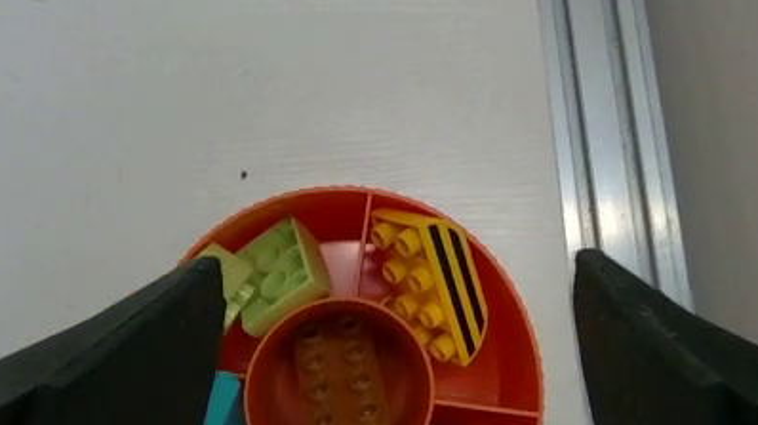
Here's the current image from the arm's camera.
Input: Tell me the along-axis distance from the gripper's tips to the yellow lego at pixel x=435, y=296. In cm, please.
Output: 6.2
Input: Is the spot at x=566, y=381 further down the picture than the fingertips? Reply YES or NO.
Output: YES.
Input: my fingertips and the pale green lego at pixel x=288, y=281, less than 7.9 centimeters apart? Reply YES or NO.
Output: NO.
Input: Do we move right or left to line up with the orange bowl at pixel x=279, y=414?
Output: left
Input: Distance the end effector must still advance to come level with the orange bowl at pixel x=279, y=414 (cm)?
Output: 1.9
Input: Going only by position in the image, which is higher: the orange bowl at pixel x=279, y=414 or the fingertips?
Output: The fingertips.
